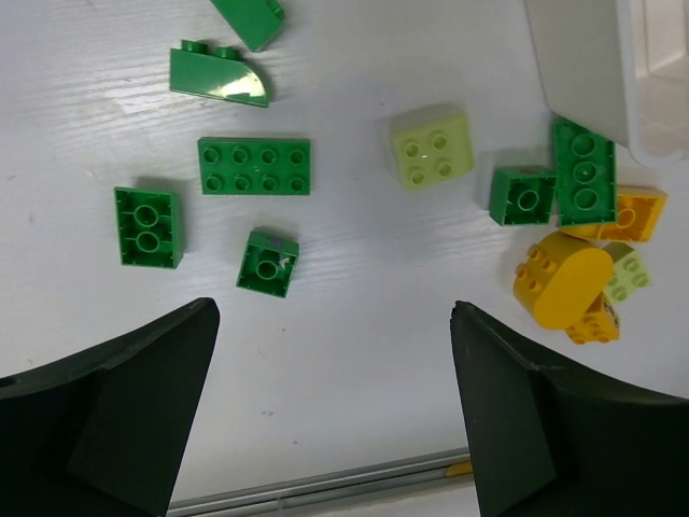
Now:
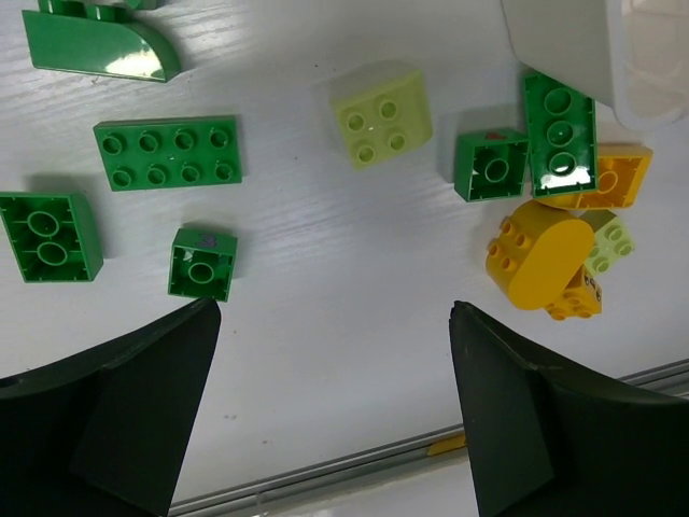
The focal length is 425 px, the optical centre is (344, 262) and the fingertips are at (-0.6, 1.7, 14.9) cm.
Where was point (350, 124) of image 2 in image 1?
[408, 151]
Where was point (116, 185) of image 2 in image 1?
[208, 189]
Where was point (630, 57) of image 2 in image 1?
[645, 111]
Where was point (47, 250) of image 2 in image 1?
[144, 238]
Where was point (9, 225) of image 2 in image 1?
[119, 215]
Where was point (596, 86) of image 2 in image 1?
[614, 129]
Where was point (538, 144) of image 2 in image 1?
[565, 180]
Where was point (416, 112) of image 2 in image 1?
[462, 147]
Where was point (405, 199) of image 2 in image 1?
[446, 221]
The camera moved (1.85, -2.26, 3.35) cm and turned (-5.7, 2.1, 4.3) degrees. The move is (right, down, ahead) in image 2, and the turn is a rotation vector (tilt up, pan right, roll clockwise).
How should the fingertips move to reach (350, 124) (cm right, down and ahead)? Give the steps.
In image 1: (408, 151)
Lens distortion: small
Corrected for the turn = (408, 151) rotated by (5.7, -2.1, -4.3) degrees = (384, 101)
Shift in x = 384 - 350 = 34 px
Pixels from centre = 384 - 344 = 40 px
Depth = (focal length * move right - pixels from centre * move ahead) / shift = (425 * 1.85 - 40 * 3.35) / 34 = (786.25 - 134) / 34 = 652.25 / 34 = 19.2 cm
Right of the camera = (x - centre x) * depth / focal length = (350 - 344) * 19.2 / 425 = 0.3 cm
Down from the camera = (y - centre y) * depth / focal length = (124 - 262) * 19.2 / 425 = -6.2 cm
From the fingertips = (right, down, depth) - fingertips = (0.3, -6.2, 19.2) - (-0.6, 1.7, 14.9) = (0.9, -7.9, 4.3) cm
Between the fingers? no
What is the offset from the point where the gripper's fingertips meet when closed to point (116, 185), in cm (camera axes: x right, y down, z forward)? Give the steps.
In image 1: (208, 189)
Lens distortion: small
Corrected for the turn = (208, 189) rotated by (5.7, -2.1, -4.3) degrees = (181, 155)
Shift in x = 181 - 116 = 65 px
Pixels from centre = 181 - 344 = -163 px
Depth = (focal length * move right - pixels from centre * move ahead) / shift = (425 * 1.85 - (-163) * 3.35) / 65 = (786.25 - (-546.05)) / 65 = 1332.3 / 65 = 20.5 cm
Right of the camera = (x - centre x) * depth / focal length = (116 - 344) * 20.5 / 425 = -11.0 cm
Down from the camera = (y - centre y) * depth / focal length = (185 - 262) * 20.5 / 425 = -3.7 cm
From the fingertips = (right, down, depth) - fingertips = (-11.0, -3.7, 20.5) - (-0.6, 1.7, 14.9) = (-10.4, -5.4, 5.6) cm
Between the fingers? no
